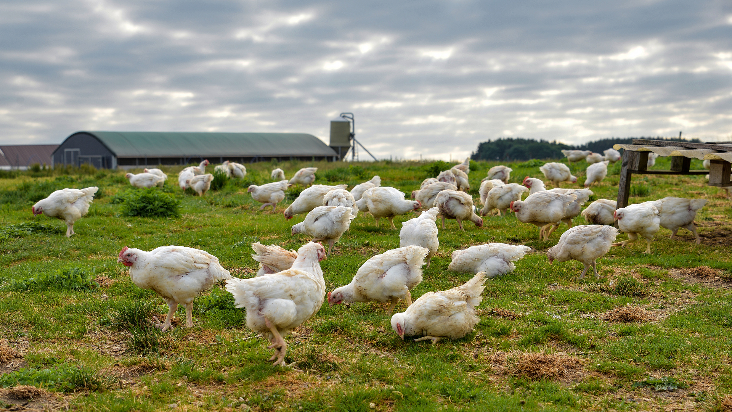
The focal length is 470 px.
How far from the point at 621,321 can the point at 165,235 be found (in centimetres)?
879

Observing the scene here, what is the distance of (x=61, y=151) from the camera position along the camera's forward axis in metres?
43.7

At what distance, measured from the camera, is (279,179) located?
808 inches

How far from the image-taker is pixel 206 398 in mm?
3949

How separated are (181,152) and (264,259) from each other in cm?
3800

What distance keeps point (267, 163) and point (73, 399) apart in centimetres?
2767

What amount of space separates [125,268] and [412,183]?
1171cm

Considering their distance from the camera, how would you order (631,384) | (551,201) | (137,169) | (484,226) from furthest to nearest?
(137,169) → (484,226) → (551,201) → (631,384)

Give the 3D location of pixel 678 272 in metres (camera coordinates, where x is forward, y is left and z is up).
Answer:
(7.89, -5.28, -1.12)

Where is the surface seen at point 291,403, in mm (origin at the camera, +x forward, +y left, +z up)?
(3881, 623, -1639)

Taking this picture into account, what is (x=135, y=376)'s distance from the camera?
4352 mm

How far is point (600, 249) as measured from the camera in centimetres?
724

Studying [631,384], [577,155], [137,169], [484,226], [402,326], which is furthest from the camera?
[137,169]

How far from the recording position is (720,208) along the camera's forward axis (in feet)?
41.6

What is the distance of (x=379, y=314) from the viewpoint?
19.8 ft

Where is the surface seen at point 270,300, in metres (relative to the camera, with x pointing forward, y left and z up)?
(4.43, 0.91, -0.90)

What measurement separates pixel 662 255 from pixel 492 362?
605 cm

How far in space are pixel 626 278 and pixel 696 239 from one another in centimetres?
384

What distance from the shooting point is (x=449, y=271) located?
7.75 m

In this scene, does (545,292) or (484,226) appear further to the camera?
(484,226)

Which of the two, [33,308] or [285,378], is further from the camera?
[33,308]

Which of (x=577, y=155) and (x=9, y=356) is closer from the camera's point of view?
(x=9, y=356)

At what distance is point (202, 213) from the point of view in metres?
13.2
